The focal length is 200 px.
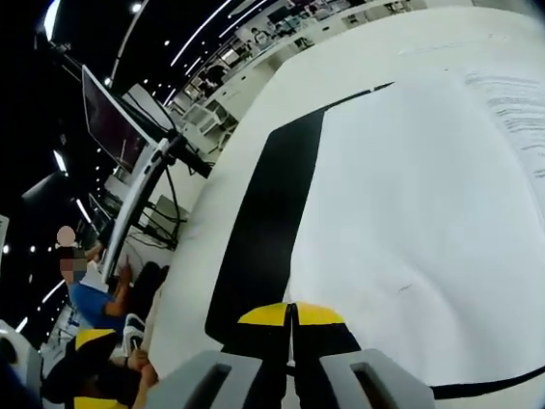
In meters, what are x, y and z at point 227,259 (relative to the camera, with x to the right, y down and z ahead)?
(-0.053, 0.063, 0.225)

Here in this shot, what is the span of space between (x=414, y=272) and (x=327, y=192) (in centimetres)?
10.3

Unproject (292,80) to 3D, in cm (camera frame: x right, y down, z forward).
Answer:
(5.0, -34.3, 48.5)

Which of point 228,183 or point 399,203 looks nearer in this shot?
point 399,203

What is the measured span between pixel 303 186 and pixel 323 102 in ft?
0.56

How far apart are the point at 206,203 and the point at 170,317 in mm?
213

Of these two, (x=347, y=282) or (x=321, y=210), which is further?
(x=321, y=210)

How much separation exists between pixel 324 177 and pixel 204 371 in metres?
0.18

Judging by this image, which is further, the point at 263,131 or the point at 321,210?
the point at 263,131

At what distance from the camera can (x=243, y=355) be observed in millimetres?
56

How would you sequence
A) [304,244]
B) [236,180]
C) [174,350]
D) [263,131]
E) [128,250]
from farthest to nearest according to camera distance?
[128,250] → [263,131] → [236,180] → [174,350] → [304,244]

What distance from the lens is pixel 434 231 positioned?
92 mm

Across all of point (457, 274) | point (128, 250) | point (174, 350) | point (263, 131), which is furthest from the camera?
point (128, 250)

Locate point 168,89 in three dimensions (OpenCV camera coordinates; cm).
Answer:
(-295.1, -324.1, 448.7)

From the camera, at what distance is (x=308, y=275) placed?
0.14m

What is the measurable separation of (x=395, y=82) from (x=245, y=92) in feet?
8.03

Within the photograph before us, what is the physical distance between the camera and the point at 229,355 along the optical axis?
0.05 metres

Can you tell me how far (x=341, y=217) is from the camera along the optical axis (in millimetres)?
150

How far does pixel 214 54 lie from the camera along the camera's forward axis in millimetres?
4263

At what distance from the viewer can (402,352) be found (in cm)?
6.8

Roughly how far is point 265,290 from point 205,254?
0.14m

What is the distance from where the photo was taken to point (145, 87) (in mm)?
3834

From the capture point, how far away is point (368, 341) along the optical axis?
8.5 cm
